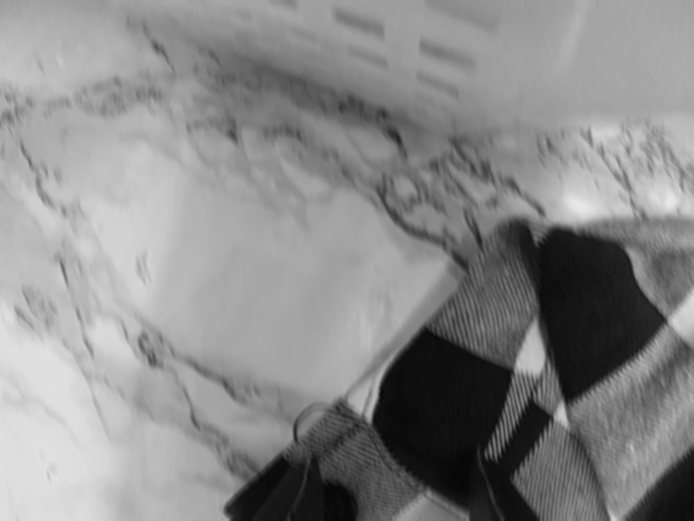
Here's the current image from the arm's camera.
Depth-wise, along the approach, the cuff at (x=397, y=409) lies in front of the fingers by one centimetre.
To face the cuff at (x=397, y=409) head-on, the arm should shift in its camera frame up.
